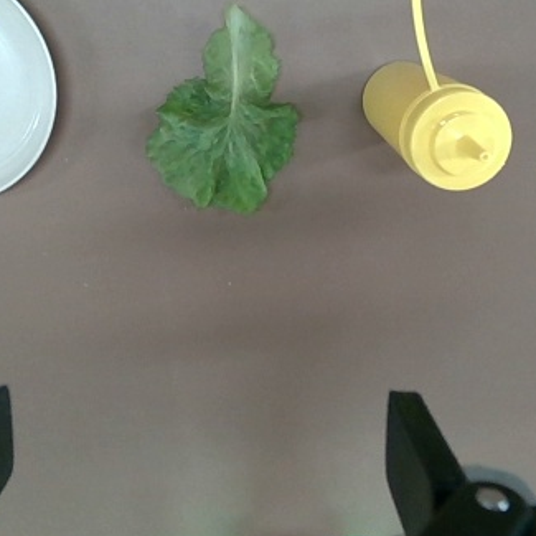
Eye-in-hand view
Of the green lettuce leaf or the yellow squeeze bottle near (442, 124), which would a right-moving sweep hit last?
the yellow squeeze bottle
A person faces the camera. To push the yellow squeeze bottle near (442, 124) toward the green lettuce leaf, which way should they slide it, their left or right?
right
